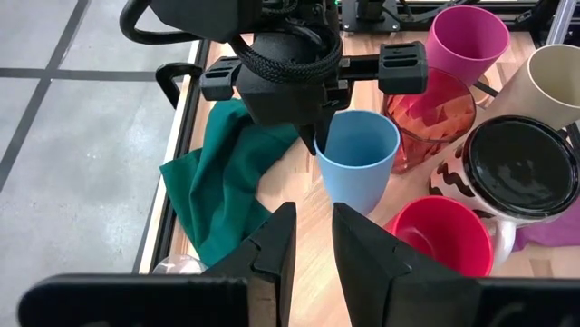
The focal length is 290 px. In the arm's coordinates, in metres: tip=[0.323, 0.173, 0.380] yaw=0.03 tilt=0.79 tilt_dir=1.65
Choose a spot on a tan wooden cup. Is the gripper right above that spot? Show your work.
Tan wooden cup: pixel (538, 95)
Spot straight below the gripper: (314, 283)
Offset right in the image ≈ 0.215 m
Offset up in the image ≈ 0.146 m
Image right, in the arm's axes = (cos(yaw), sin(yaw)) = (cos(0.03), sin(0.03)) = (1.000, 0.030)
Image up, in the arm's axes = (-sin(yaw), cos(yaw)) = (-0.030, 1.000)
Move = offset right * image right + offset up * image up = 0.215 * (1.000, 0.030) + 0.146 * (-0.030, 1.000) = (0.211, 0.152) m
Goal = tip + move = (0.323, 0.173) + (0.211, 0.152) = (0.534, 0.325) m
Distance to move = sqrt(0.211^2 + 0.152^2) = 0.260 m
Lined up (within 0.02 m)? 0.260 >= 0.02, so no
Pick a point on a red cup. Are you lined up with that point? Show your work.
Red cup: pixel (436, 223)
Spot straight below the gripper: (314, 283)
Offset right in the image ≈ 0.127 m
Offset up in the image ≈ 0.045 m
Image right, in the arm's axes = (cos(yaw), sin(yaw)) = (cos(0.03), sin(0.03)) = (1.000, 0.030)
Image up, in the arm's axes = (-sin(yaw), cos(yaw)) = (-0.030, 1.000)
Move = offset right * image right + offset up * image up = 0.127 * (1.000, 0.030) + 0.045 * (-0.030, 1.000) = (0.126, 0.049) m
Goal = tip + move = (0.323, 0.173) + (0.126, 0.049) = (0.449, 0.222) m
Distance to move = sqrt(0.126^2 + 0.049^2) = 0.135 m
Lined up (within 0.02 m)? 0.135 >= 0.02, so no
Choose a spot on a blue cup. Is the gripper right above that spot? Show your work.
Blue cup: pixel (357, 158)
Spot straight below the gripper: (314, 283)
Offset right in the image ≈ 0.055 m
Offset up in the image ≈ 0.128 m
Image right, in the arm's axes = (cos(yaw), sin(yaw)) = (cos(0.03), sin(0.03)) = (1.000, 0.030)
Image up, in the arm's axes = (-sin(yaw), cos(yaw)) = (-0.030, 1.000)
Move = offset right * image right + offset up * image up = 0.055 * (1.000, 0.030) + 0.128 * (-0.030, 1.000) = (0.051, 0.130) m
Goal = tip + move = (0.323, 0.173) + (0.051, 0.130) = (0.374, 0.303) m
Distance to move = sqrt(0.051^2 + 0.130^2) = 0.140 m
Lined up (within 0.02 m)? 0.140 >= 0.02, so no
